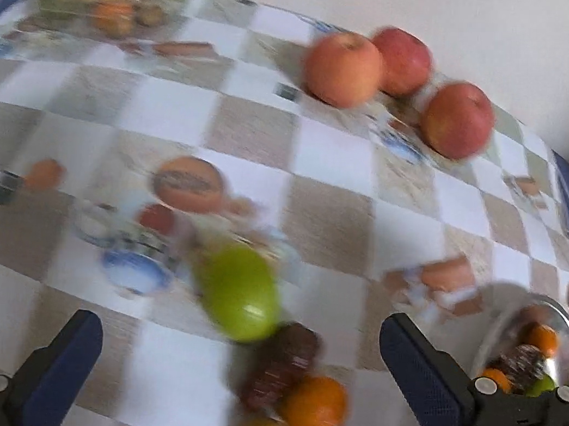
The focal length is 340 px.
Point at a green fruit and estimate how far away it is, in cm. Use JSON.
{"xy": [239, 292], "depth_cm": 16.2}
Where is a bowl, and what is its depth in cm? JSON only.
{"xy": [512, 326], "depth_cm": 20.2}
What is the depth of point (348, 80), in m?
0.25
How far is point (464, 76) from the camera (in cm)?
35.4
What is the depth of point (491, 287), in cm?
22.1
